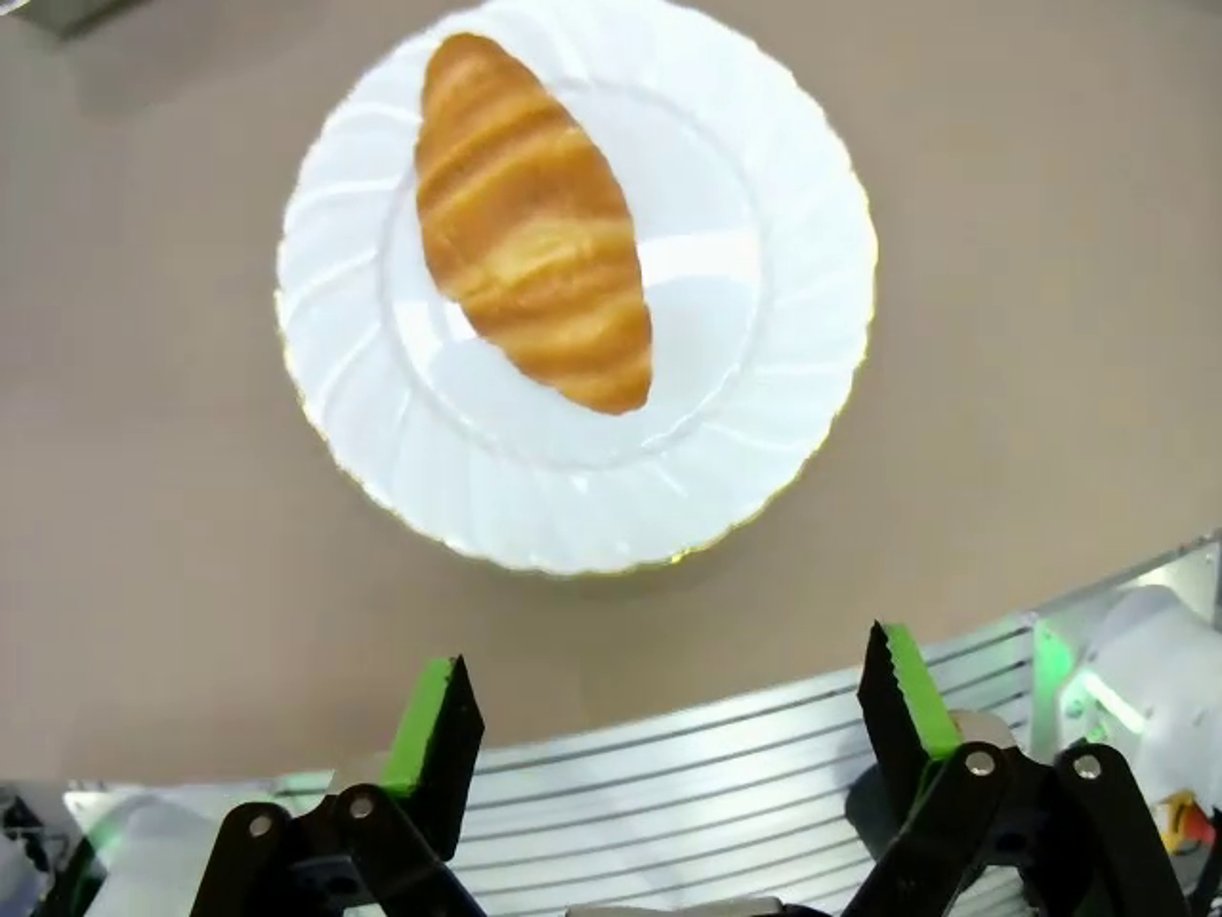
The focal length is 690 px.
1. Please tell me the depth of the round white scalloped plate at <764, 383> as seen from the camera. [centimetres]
25.5 cm
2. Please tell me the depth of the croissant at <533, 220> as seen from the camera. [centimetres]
20.4 cm
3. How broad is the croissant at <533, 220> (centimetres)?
6.9 cm
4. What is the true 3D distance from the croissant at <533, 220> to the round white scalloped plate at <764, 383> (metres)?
0.106 m
